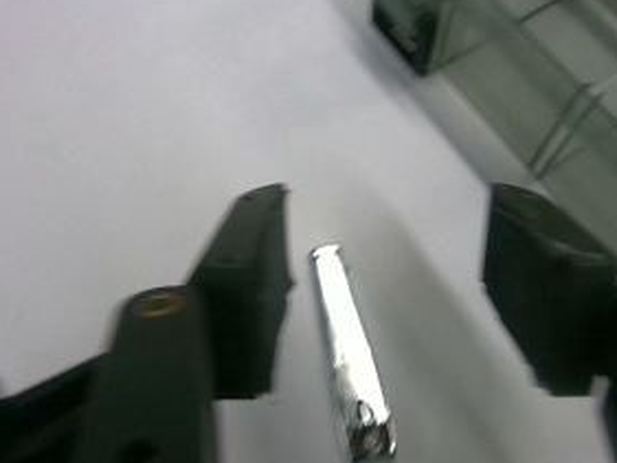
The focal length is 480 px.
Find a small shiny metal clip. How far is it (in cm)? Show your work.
Position in the image: (365, 418)
Endpoints: (325, 245), (372, 458)
Span in pixels = √((372 − 325)² + (458 − 245)²) = 218 px
Actual span ≈ 5.7 cm
Depth = focal length × actual span ÷ span in pixels = 480 × 5.7 ÷ 218 = 12.6 cm
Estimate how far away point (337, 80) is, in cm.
15.7
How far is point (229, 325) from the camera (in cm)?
7.4
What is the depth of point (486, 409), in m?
0.122
